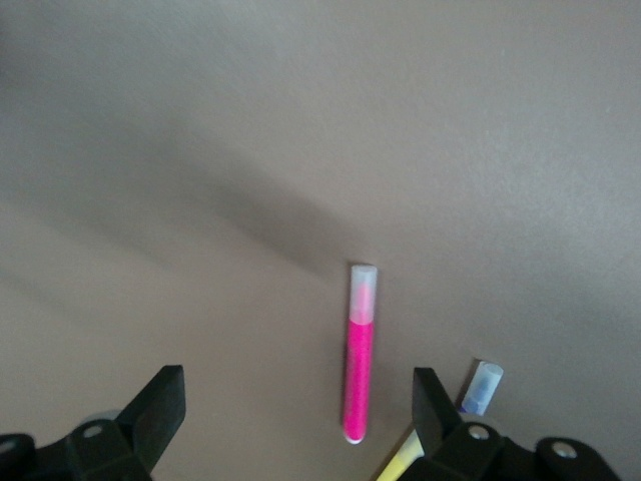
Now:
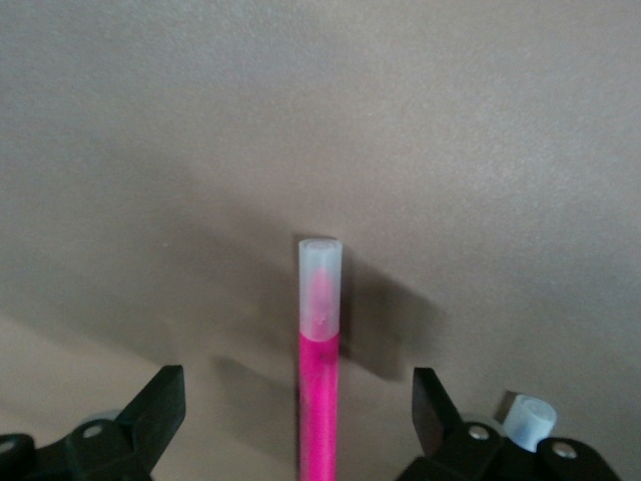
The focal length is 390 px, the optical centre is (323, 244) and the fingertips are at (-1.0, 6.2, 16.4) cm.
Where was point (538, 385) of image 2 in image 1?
[493, 354]
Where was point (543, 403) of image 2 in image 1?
[496, 366]
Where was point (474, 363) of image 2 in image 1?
[454, 341]
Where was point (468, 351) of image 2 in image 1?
[451, 333]
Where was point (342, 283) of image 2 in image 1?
[376, 293]
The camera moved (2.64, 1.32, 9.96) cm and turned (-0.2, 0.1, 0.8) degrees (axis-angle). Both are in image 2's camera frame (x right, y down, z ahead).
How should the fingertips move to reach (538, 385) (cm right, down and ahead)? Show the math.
Match in image 1: (493, 354)
Lens distortion: small
Corrected for the turn = (493, 354) rotated by (0.2, -0.1, -0.8) degrees = (494, 350)
Shift in x = 494 - 538 = -44 px
Pixels from centre = 494 - 323 = 171 px
Depth = (focal length × move right - pixels from centre × move ahead) / shift = (390 × 2.64 - 171 × 9.96) / (-44) = (1029.6 - 1703.16) / (-44) = -673.56 / (-44) = 15.3 cm
Right of the camera = (x - centre x) × depth / focal length = (538 - 323) × 15.3 / 390 = 8.4 cm
Down from the camera = (y - centre y) × depth / focal length = (385 - 244) × 15.3 / 390 = 5.5 cm
Offset = (right, down, depth) - fingertips = (8.4, 5.5, 15.3) - (-1.0, 6.2, 16.4) = (9.4, -0.7, -1.1) cm
Is that point where the fingertips would close? no
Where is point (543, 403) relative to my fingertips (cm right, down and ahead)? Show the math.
Match in image 1: (496, 366)
Lens distortion: small
Corrected for the turn = (496, 366) rotated by (0.2, -0.1, -0.8) degrees = (497, 362)
Shift in x = 497 - 543 = -46 px
Pixels from centre = 497 - 323 = 174 px
Depth = (focal length × move right - pixels from centre × move ahead) / shift = (390 × 2.64 - 174 × 9.96) / (-46) = (1029.6 - 1733.04) / (-46) = -703.44 / (-46) = 15.3 cm
Right of the camera ≈ 8.8 cm
Down from the camera ≈ 6.3 cm
Offset = (right, down, depth) - fingertips = (8.8, 6.3, 15.3) - (-1.0, 6.2, 16.4) = (9.8, 0.1, -1.1) cm
Is that point where the fingertips would close? no
